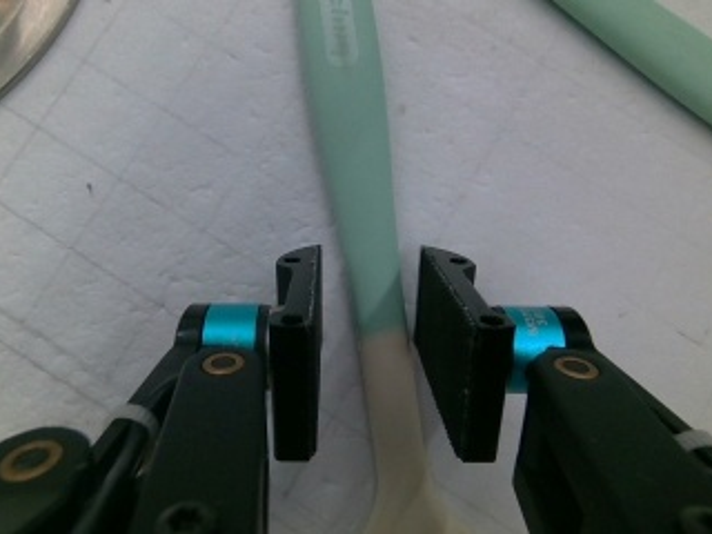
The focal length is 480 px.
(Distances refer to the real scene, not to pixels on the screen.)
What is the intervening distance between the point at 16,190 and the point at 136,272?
0.04 metres

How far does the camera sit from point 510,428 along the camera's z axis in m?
0.10

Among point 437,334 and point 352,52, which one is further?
point 352,52

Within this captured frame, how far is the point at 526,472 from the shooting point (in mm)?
69

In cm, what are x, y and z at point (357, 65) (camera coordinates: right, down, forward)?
(0.0, -4.7, 11.3)

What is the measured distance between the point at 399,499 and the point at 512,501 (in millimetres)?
25

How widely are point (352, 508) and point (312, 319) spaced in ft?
0.18

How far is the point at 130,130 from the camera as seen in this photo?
0.11m

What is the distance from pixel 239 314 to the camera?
0.07 m

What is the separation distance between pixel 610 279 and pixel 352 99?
0.07m

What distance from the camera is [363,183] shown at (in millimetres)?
110

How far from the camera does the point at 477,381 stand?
7.2cm

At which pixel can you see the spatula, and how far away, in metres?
[357,143], 0.111 metres

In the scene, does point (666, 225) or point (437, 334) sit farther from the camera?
point (666, 225)

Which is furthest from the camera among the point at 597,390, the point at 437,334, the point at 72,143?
the point at 72,143

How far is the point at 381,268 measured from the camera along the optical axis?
0.10 m

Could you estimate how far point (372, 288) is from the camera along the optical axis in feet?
0.31

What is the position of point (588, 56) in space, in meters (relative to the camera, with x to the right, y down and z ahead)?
(0.056, -0.051, 0.120)
